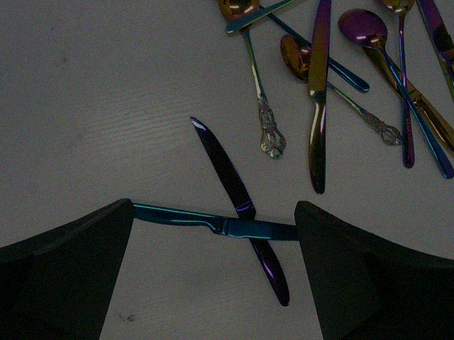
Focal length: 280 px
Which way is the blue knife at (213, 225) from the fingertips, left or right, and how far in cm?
left 0.6
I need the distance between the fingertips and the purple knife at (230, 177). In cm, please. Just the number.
13.5
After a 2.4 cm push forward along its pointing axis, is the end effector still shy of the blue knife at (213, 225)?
yes
